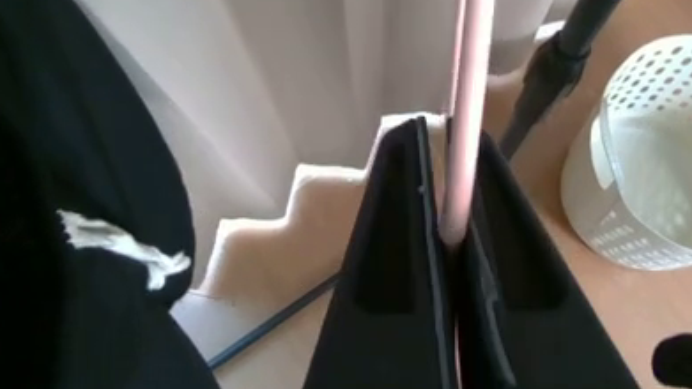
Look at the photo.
- Let me know the depth of point (29,52).
- Roughly 34.5 cm
- Let me know the depth of point (275,71).
- Roughly 78.8 cm
- Let me know the depth of point (630,313).
- Roughly 106.2 cm
- Let me know the depth of point (521,15).
- Roughly 97.4 cm
- Let me know the depth of point (638,39).
- Roughly 123.9 cm
- Let me know the depth of point (687,237).
- Roughly 105.7 cm
- Point (351,32): more than 60 cm from the lens or not?
- Yep
- How far would I have to move to get from point (351,32) to point (275,71) in a straight line?
- Roughly 12.5 cm
